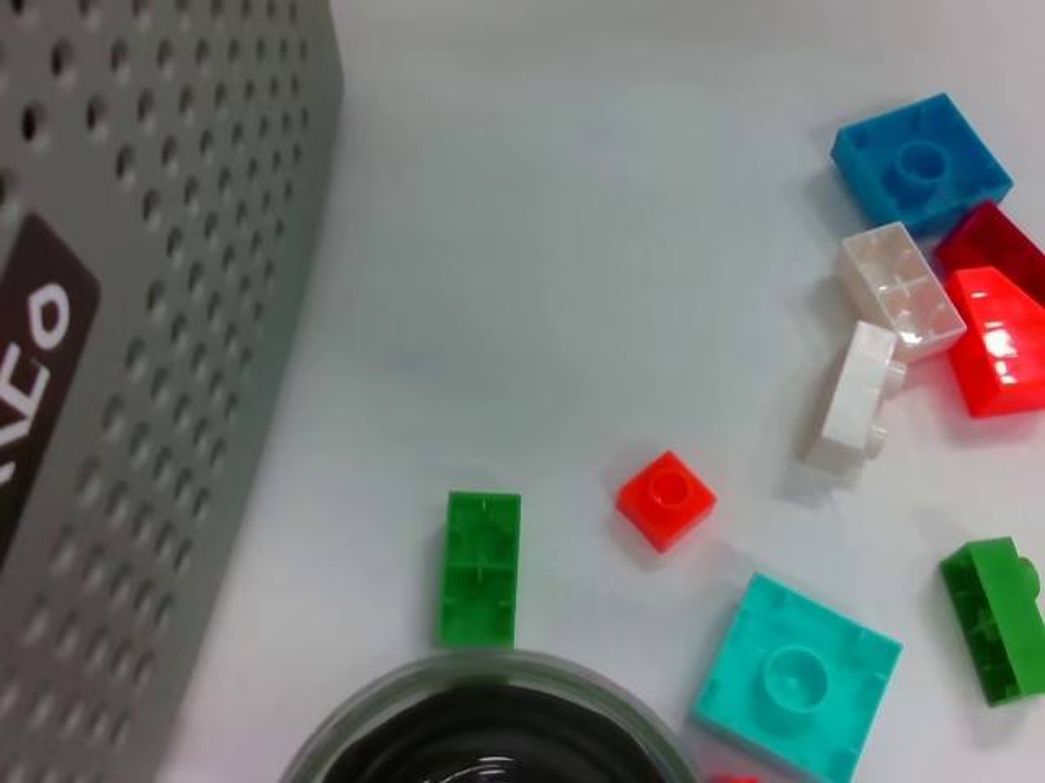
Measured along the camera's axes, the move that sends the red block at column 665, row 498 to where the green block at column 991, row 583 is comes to 0.062 metres right, 0.015 metres down and 0.016 metres back.
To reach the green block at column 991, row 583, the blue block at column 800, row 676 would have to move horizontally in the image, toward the right.
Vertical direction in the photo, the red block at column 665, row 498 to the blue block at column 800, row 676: down.
